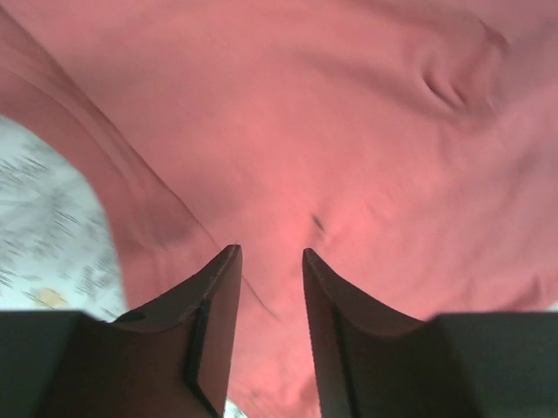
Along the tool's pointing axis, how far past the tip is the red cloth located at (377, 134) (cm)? 7.9 cm ahead.
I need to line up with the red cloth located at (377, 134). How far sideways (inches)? Probably 2.4 in right.
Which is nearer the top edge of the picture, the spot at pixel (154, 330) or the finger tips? The finger tips are closer to the top edge than the spot at pixel (154, 330).
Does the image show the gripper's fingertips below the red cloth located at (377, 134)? Yes.
